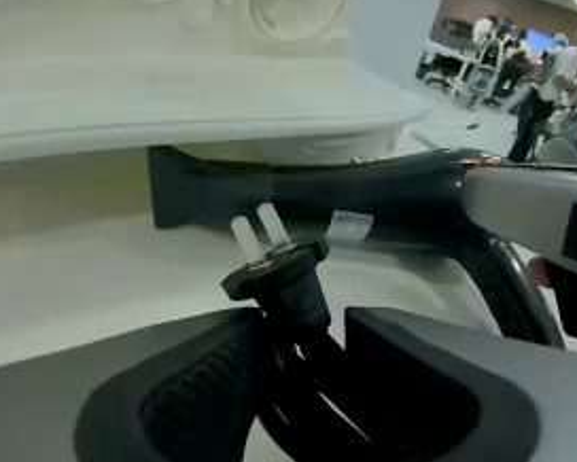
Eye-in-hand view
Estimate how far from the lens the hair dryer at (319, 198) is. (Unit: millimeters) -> 198 mm
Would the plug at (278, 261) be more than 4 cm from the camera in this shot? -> Yes
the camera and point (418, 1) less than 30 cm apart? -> No
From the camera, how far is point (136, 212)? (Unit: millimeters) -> 227 mm
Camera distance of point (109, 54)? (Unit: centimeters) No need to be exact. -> 20 cm
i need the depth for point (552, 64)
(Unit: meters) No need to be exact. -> 2.10 m
